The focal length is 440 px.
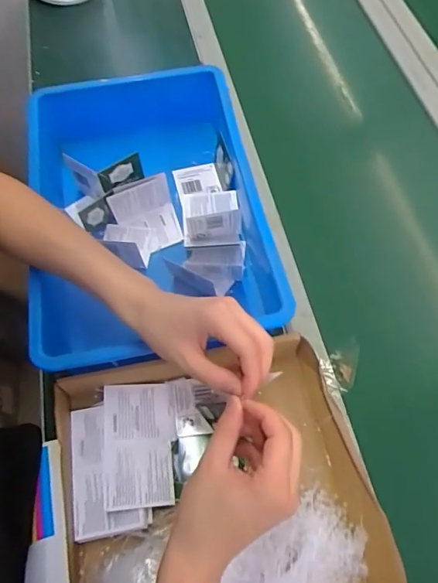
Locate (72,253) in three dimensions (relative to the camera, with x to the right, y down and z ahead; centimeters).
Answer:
(-14.4, -3.8, 42.9)

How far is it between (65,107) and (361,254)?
1.04 meters

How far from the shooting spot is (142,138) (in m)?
0.72

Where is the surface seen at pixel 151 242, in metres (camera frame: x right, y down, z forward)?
(-0.092, -0.067, 0.594)

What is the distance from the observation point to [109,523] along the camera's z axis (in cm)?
42.8

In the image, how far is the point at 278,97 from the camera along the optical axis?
6.794 feet

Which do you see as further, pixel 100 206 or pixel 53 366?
pixel 100 206

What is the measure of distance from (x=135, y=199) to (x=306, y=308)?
26.3cm

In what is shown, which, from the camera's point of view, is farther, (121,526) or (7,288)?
(7,288)

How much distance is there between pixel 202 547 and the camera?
312 millimetres

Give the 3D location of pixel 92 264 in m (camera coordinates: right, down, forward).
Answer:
(-0.123, -0.026, 0.425)

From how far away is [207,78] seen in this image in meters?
0.64

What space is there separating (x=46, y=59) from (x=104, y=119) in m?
0.24

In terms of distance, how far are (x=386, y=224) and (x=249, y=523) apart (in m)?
1.27

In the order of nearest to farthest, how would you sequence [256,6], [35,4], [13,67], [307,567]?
[307,567] → [35,4] → [13,67] → [256,6]

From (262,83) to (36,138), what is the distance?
170.0 centimetres

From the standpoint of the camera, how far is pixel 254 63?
2095 millimetres

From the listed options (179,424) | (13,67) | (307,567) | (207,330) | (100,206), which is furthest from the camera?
(13,67)

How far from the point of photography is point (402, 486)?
675mm

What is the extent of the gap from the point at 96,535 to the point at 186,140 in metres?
0.59

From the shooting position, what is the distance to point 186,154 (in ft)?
2.50

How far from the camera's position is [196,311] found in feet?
1.20

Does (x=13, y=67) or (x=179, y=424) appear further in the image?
(x=13, y=67)
